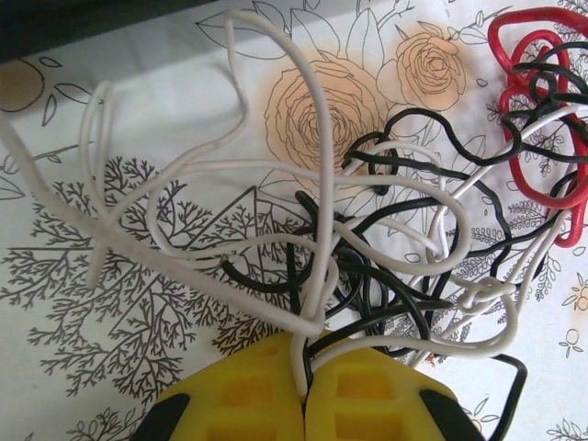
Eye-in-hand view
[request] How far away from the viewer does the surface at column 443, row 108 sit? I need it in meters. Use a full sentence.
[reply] Relative to the camera, the surface at column 443, row 108 sits at a depth of 0.116 meters.
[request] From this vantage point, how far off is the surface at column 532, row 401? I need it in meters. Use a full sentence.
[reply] Along the camera's viewing axis, the surface at column 532, row 401 is 0.118 meters out.
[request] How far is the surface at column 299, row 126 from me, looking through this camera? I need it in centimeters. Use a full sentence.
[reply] The camera sees the surface at column 299, row 126 at a depth of 10.1 centimeters.
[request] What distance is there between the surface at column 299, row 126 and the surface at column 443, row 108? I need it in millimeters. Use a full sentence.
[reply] The segment joining the surface at column 299, row 126 and the surface at column 443, row 108 has a length of 50 millimeters.
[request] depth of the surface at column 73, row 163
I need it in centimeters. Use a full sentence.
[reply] Looking through the camera, the surface at column 73, row 163 is about 8.3 centimeters away.
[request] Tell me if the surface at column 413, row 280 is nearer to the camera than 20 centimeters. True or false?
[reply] true
